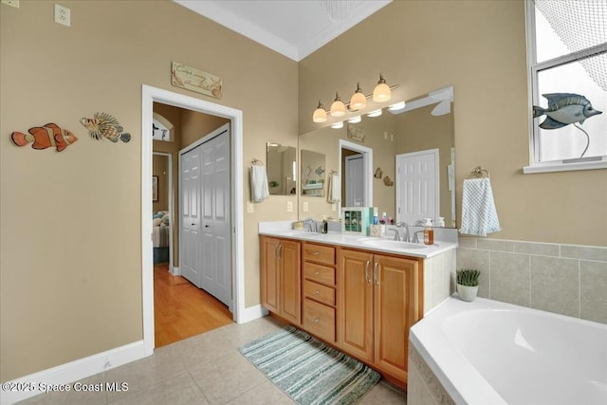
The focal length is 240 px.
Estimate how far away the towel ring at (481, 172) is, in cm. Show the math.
Endpoints: (471, 172), (489, 173)
Actual size: about 12.6 cm
Size in pixels = sqrt((489 - 471)^2 + (173 - 172)^2) = 18 px
Depth = focal length * actual size / size in pixels = 240 * 12.6 / 18 = 168.0 cm
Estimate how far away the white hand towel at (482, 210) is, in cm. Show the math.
Endpoints: (480, 178), (480, 236)
Actual size: about 38.4 cm
Size in pixels = 236 - 178 = 58 px
Depth = focal length * actual size / size in pixels = 240 * 38.4 / 58 = 158.9 cm
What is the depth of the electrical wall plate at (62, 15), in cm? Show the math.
Endpoints: (55, 3), (69, 26)
Actual size: about 18.3 cm
Size in pixels = sqrt((69 - 55)^2 + (26 - 3)^2) = 27 px
Depth = focal length * actual size / size in pixels = 240 * 18.3 / 27 = 162.7 cm
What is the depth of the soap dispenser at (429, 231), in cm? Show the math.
Endpoints: (428, 218), (428, 244)
Actual size: about 19.1 cm
Size in pixels = 244 - 218 = 26 px
Depth = focal length * actual size / size in pixels = 240 * 19.1 / 26 = 176.3 cm
